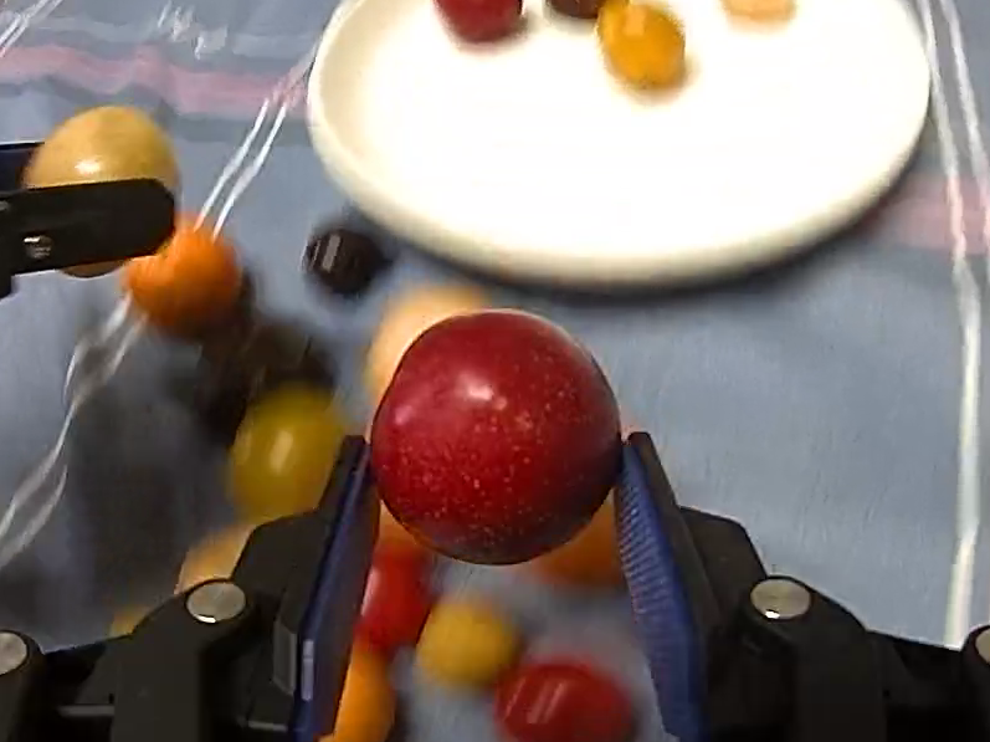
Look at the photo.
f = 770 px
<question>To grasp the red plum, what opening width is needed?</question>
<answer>Around 3.7 cm, I'd say.</answer>
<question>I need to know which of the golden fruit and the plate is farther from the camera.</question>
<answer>The plate.</answer>
